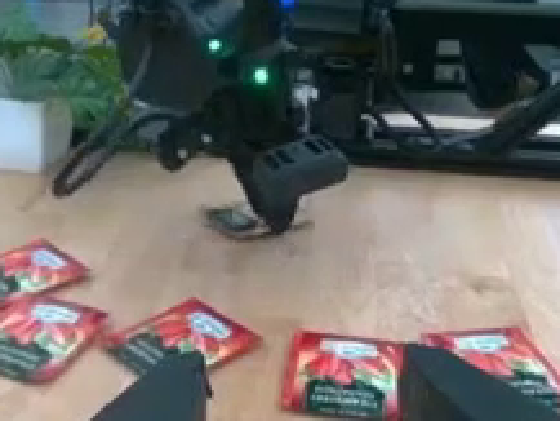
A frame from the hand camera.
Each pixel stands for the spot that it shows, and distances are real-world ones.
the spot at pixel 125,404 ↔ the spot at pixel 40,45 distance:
65.5 centimeters
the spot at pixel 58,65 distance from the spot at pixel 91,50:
3.4 centimeters
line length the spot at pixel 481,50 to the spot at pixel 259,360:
95.7 centimeters
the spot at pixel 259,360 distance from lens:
48.2 centimeters
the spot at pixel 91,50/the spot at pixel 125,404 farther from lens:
the spot at pixel 91,50
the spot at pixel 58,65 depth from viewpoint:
68.8 centimeters
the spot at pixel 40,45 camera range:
69.2 centimeters
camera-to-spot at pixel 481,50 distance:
131.9 centimeters
